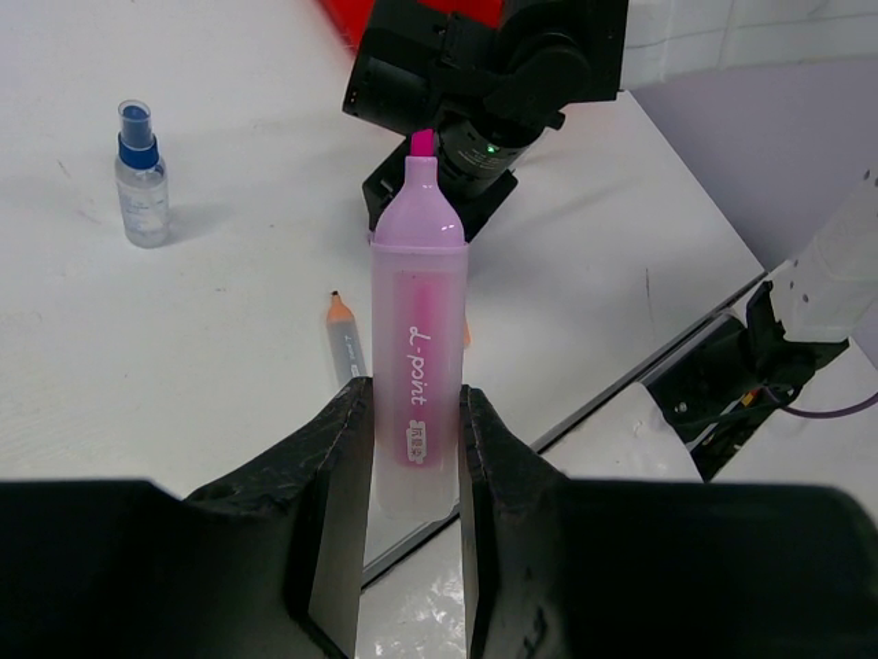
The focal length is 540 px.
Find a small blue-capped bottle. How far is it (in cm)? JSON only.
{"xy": [141, 179], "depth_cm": 34.9}
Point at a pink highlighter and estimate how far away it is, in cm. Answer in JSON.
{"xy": [419, 243], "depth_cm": 12.3}
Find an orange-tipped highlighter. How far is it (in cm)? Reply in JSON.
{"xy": [349, 360], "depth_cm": 43.8}
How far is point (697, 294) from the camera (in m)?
0.663
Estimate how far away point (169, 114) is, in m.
0.472
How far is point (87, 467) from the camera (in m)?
0.344
